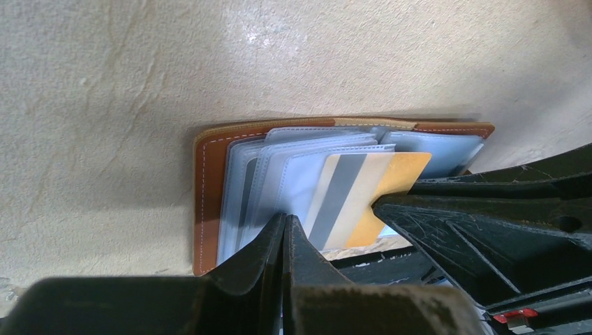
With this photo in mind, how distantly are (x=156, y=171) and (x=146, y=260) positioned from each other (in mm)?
66

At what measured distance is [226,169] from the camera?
117 millimetres

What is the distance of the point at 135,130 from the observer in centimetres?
9.7

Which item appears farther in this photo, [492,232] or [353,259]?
[353,259]

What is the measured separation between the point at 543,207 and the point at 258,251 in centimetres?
12.7

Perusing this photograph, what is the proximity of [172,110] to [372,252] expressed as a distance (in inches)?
9.63

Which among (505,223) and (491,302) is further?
(491,302)

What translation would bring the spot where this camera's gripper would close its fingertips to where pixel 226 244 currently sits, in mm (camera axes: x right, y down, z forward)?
(-29, 13, 2)

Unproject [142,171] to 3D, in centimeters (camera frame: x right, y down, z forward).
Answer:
(-5.8, 0.0, 11.0)

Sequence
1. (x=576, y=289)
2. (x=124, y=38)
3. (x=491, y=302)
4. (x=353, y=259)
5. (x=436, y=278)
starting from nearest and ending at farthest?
(x=124, y=38), (x=576, y=289), (x=491, y=302), (x=353, y=259), (x=436, y=278)

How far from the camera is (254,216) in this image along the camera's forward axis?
0.14m

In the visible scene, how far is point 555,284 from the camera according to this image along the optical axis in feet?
0.44

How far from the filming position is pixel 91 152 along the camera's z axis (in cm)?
9.6

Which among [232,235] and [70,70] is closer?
[70,70]

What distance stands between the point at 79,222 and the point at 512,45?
202 mm

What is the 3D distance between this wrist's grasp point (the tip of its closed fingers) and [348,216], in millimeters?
39

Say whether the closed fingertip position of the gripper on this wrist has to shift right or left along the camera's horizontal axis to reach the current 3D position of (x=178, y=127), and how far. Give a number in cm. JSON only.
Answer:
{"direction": "left", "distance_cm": 3.4}

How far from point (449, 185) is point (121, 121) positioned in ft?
0.49

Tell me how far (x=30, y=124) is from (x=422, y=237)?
0.17 metres

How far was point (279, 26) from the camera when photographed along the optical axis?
0.09 m

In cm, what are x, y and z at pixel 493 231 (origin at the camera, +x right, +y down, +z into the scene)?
(9.3, 3.0, 14.4)

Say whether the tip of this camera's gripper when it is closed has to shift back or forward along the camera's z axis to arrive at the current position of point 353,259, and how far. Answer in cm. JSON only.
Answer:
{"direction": "forward", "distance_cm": 12.6}

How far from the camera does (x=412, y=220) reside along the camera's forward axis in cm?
15.9

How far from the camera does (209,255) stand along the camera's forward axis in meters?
0.15

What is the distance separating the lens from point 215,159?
0.11 meters

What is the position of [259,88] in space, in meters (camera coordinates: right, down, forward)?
(-0.014, -0.028, 0.103)

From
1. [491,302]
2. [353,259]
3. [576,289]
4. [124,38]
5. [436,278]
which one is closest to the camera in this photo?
[124,38]
